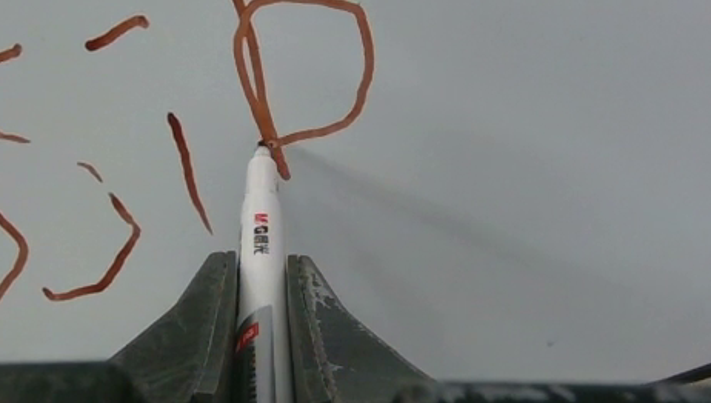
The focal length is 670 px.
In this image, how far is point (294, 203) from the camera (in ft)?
0.63

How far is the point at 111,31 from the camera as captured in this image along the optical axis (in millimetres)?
167

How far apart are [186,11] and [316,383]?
4.62 inches

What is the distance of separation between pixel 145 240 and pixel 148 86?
0.161 feet

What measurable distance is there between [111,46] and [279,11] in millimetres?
46

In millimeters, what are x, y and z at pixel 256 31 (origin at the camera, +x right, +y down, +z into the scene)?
(-26, -44, 169)

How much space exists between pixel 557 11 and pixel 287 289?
3.77 inches

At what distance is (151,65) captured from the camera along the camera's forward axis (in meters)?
0.17

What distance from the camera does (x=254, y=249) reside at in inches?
5.37

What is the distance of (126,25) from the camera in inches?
6.57

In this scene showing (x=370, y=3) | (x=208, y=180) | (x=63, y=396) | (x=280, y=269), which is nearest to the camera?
(x=63, y=396)

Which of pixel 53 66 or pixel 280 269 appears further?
pixel 53 66

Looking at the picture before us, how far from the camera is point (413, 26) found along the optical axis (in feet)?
0.55

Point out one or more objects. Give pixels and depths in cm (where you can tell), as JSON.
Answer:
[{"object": "whiteboard", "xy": [579, 88]}, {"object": "marker", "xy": [259, 223], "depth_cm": 14.5}]

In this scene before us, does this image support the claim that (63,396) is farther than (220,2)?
No

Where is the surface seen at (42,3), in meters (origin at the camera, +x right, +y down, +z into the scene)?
(-0.082, -0.052, 0.163)

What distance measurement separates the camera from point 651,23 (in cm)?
16.8

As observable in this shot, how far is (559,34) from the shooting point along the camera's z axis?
6.61 inches
